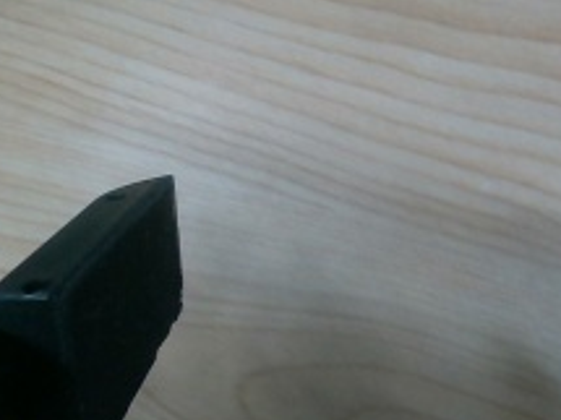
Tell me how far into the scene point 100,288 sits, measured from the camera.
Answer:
Approximately 7.3cm.
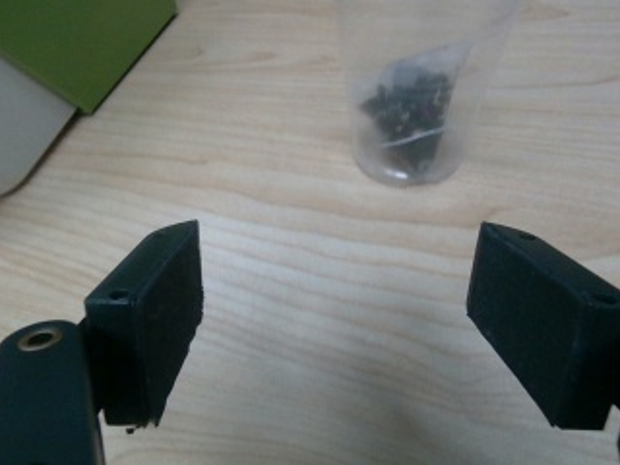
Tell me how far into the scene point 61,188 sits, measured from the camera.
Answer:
Approximately 20.5cm.
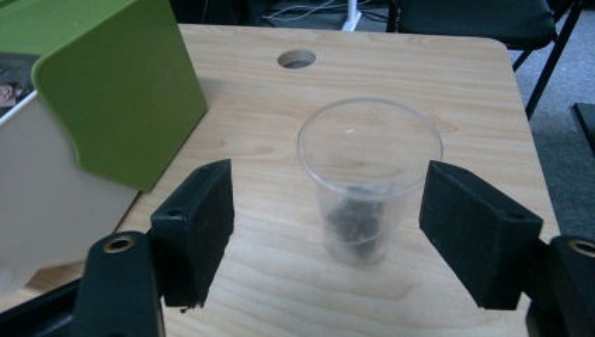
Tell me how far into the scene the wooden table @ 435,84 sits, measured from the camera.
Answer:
Approximately 33.1cm.
